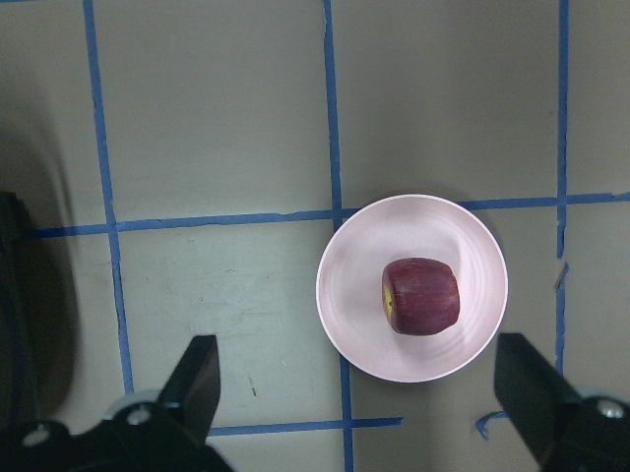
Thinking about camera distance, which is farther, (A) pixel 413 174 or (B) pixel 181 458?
(A) pixel 413 174

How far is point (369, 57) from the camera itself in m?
0.468

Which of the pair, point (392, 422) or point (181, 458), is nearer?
point (181, 458)

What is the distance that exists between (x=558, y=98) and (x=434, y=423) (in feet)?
1.230

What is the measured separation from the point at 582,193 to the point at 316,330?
12.59 inches

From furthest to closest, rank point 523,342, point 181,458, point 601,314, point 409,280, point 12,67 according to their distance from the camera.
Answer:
point 601,314 → point 12,67 → point 409,280 → point 523,342 → point 181,458

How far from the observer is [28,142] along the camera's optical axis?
1.545 ft

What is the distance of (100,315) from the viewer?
1.623 feet

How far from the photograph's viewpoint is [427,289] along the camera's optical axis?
1.371ft

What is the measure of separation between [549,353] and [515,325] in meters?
0.051

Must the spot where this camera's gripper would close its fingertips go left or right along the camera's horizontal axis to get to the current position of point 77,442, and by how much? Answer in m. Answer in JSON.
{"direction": "left", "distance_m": 0.065}

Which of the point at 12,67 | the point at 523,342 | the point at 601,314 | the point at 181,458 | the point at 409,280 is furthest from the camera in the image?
the point at 601,314

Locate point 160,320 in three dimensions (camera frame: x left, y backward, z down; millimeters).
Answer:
(175, -497, 93)

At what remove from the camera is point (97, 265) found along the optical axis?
488mm

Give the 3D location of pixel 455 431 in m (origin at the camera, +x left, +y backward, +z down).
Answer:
(-0.149, -0.519, 0.222)

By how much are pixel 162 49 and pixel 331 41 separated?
17.0cm

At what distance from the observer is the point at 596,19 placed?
0.467 metres

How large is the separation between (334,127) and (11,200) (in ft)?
1.116

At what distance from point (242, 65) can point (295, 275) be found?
22.4cm

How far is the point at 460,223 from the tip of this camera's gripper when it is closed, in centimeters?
34.2

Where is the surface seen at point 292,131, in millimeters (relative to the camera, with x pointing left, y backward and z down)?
(31, -476, -107)

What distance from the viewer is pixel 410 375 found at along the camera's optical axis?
0.488 meters

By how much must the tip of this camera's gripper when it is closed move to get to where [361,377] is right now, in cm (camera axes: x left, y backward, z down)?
(-3.1, -35.0, 11.9)

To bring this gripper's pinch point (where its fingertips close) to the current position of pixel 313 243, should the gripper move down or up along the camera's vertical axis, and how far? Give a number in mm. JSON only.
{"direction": "up", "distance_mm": 29}

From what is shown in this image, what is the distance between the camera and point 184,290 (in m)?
0.494

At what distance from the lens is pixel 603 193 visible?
489mm

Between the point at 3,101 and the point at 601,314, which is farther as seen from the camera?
the point at 601,314
